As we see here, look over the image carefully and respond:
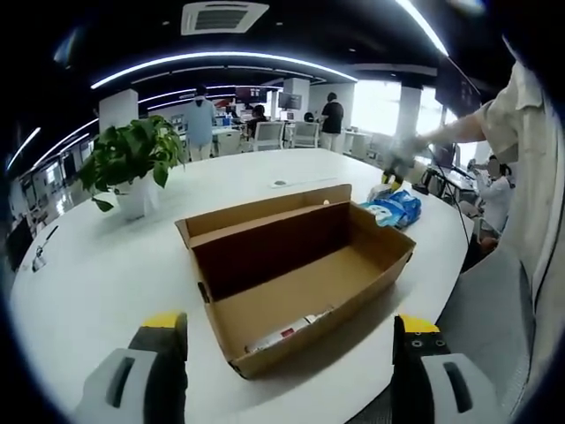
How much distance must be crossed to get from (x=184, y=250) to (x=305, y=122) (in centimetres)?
327.7

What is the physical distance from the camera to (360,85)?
388.4 centimetres

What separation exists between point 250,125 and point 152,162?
8.059 feet

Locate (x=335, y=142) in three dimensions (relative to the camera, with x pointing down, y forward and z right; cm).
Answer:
(-182.0, 345.8, 92.1)

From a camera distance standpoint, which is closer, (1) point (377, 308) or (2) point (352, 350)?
(2) point (352, 350)

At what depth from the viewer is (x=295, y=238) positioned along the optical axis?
30.3 cm

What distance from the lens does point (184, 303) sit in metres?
0.237

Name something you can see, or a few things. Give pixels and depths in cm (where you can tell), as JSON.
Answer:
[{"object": "plant", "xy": [131, 159]}, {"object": "open box", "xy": [297, 274], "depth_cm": 30.3}, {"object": "tube", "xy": [281, 336]}]

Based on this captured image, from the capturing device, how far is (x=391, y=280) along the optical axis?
25.6 centimetres

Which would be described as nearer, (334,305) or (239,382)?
(239,382)

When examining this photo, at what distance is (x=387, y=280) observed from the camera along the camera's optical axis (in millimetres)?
232

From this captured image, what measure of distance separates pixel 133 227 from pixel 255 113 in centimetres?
266.7

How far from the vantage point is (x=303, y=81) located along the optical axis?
452.3 centimetres

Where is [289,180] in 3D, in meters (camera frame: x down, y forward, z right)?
(-0.184, 0.666, -0.008)

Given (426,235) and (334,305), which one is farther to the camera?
(426,235)

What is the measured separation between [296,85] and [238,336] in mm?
6371

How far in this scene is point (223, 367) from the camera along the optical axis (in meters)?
0.169

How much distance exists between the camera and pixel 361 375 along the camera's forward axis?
0.164 meters
